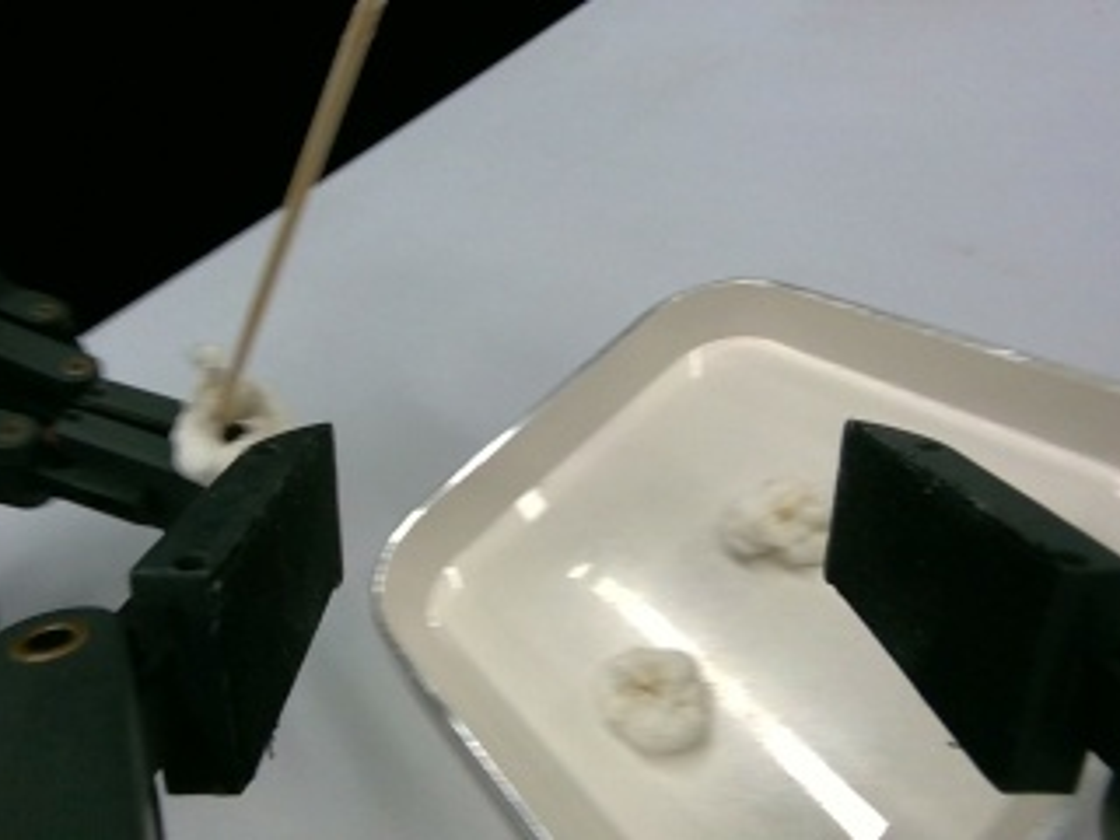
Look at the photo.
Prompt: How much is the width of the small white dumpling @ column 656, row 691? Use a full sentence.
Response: In reality, the small white dumpling @ column 656, row 691 is 0.023 m wide.

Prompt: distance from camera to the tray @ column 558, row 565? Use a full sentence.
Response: The tray @ column 558, row 565 has a depth from the camera of 0.203 m.

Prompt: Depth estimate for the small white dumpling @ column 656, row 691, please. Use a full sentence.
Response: Looking through the camera, the small white dumpling @ column 656, row 691 is about 0.160 m away.

